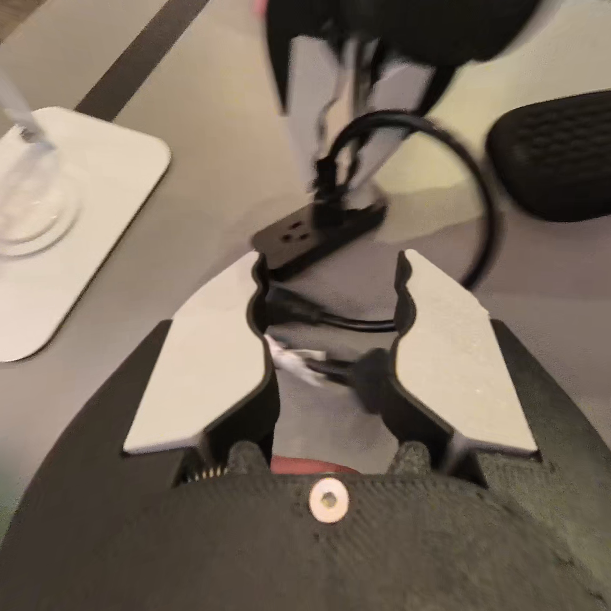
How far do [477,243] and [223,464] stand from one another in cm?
26.9

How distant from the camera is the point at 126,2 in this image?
0.38m

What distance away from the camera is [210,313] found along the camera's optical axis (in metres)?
0.10

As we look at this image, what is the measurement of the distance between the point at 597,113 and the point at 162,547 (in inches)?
16.86

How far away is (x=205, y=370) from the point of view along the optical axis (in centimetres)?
7.9

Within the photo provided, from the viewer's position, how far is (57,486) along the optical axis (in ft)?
0.20

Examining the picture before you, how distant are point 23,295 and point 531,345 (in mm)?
405

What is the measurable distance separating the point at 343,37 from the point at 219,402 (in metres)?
0.17

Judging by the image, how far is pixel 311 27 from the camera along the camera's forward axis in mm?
131

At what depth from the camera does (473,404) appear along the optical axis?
0.07 metres

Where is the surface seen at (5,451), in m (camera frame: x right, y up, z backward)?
(-0.205, -0.098, -0.250)

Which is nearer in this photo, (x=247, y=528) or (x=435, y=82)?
(x=247, y=528)

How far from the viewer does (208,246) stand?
0.923 feet

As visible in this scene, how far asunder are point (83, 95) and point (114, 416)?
413mm

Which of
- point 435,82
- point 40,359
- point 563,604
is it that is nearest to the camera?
point 563,604

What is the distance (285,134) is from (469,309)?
28.9 centimetres

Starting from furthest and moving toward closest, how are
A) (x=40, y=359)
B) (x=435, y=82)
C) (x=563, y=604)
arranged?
(x=40, y=359) > (x=435, y=82) > (x=563, y=604)

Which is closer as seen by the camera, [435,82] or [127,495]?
[127,495]

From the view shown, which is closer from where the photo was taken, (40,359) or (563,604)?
(563,604)

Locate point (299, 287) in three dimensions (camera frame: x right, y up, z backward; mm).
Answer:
(-2, 17, -264)

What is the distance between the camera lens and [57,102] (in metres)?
0.34

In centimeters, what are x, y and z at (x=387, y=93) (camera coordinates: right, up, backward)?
(4.4, 11.1, -15.3)

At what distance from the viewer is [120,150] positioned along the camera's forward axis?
1.024ft
